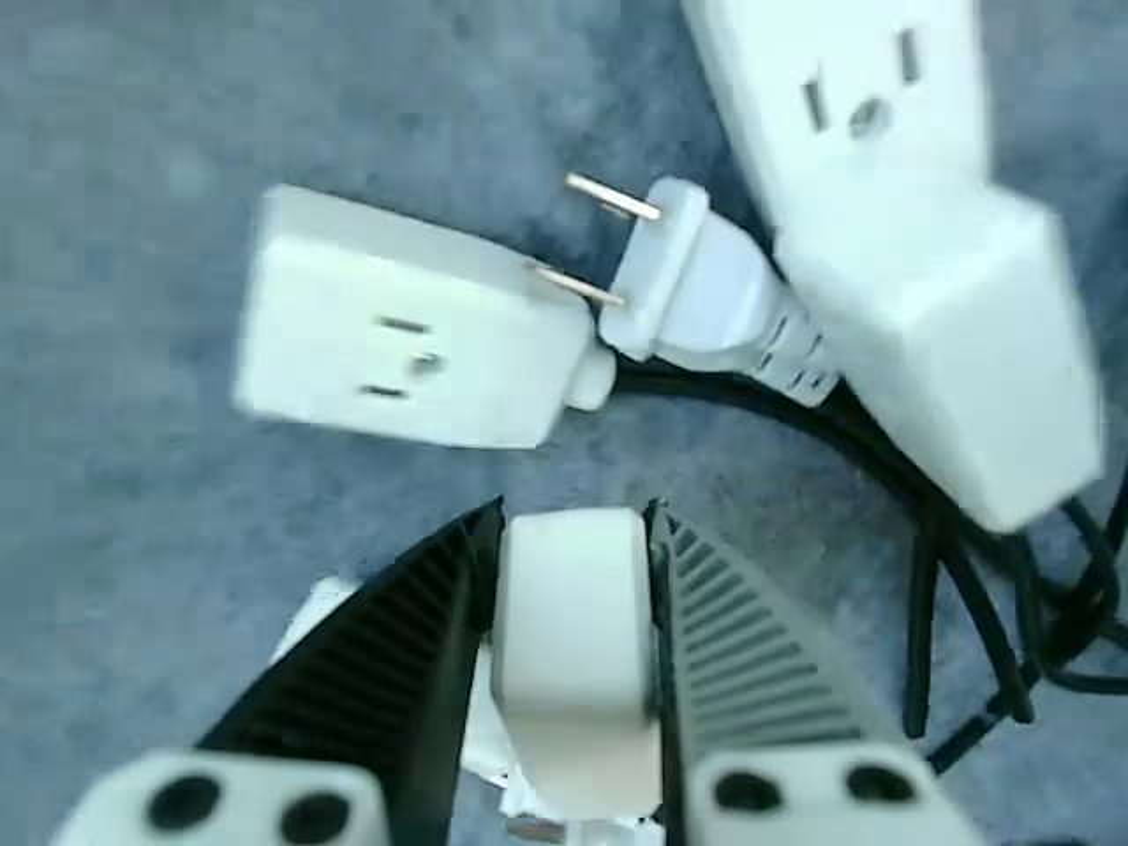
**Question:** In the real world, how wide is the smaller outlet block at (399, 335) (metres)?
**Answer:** 0.032 metres

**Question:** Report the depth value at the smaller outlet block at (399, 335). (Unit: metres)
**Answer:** 0.110 metres

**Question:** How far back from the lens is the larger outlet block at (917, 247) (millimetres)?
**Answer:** 87 millimetres

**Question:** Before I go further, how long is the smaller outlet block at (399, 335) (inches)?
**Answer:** 2.2 inches

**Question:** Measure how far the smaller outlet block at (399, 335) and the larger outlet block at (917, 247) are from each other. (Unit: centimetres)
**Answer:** 6.6 centimetres

